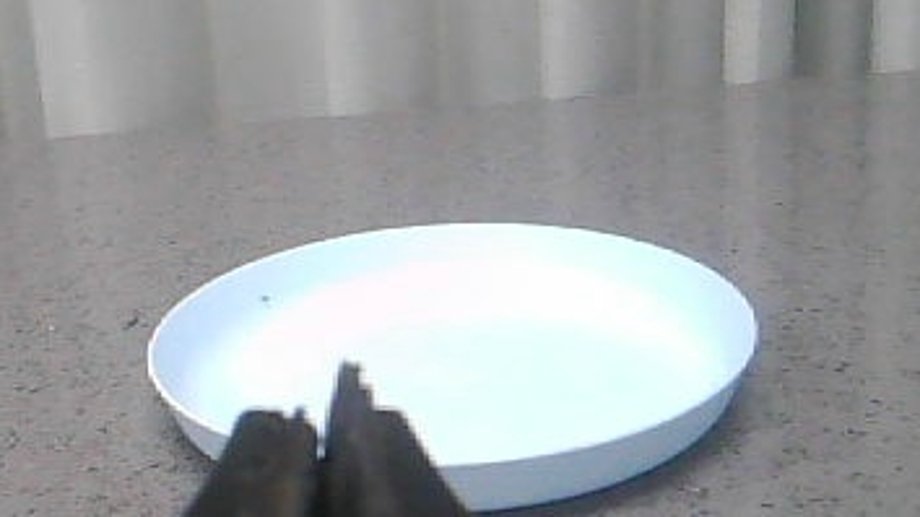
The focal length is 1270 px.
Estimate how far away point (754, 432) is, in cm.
35.5
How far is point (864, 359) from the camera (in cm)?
39.2
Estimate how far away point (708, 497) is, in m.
0.325
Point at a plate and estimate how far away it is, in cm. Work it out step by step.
Position in the image: (552, 359)
Opposite edges: (149, 367), (744, 367)
Apparent size = 744 - 149 = 595 px
Actual size: about 17.4 cm
Distance from the camera = focal length * actual size / apparent size = 1270 * 17.4 / 595 = 37.1 cm
